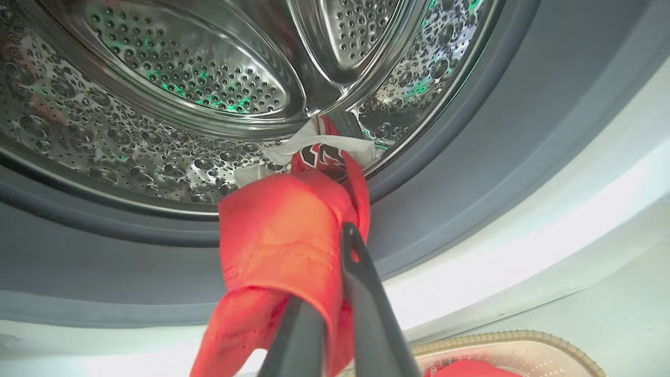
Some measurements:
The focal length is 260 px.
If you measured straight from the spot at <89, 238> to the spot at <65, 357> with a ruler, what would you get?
approx. 10.7 centimeters
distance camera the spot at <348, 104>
approx. 43.4 centimeters
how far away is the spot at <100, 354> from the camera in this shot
approx. 18.3 centimeters
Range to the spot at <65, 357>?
approx. 17.4 centimeters
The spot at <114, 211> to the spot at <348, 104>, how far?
approx. 35.9 centimeters
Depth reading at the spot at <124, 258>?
approx. 15.4 centimeters
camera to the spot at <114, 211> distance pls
approx. 16.7 centimeters
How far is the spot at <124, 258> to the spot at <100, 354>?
approx. 9.9 centimeters
